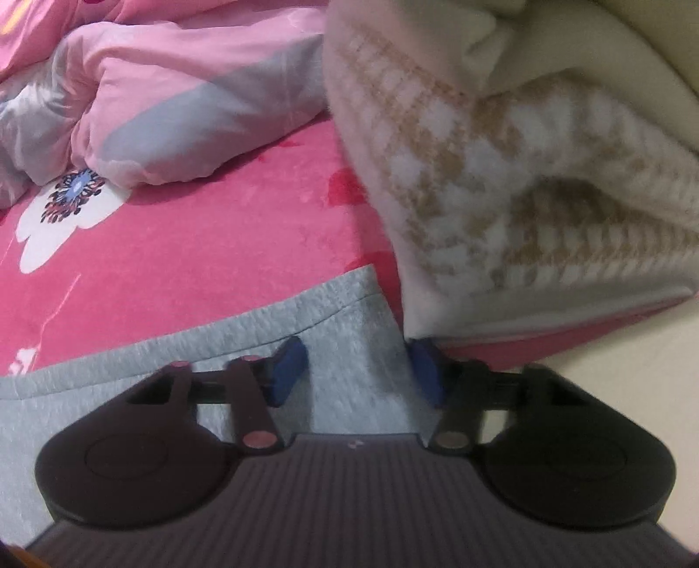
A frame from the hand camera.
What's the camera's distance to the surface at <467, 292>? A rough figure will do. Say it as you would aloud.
ten centimetres
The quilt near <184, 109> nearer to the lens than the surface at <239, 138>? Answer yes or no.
yes
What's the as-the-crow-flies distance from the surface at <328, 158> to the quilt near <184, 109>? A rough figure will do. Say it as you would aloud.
thirteen centimetres
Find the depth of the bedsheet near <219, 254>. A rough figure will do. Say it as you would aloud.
twenty-two centimetres
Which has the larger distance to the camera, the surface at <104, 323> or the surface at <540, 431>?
the surface at <104, 323>
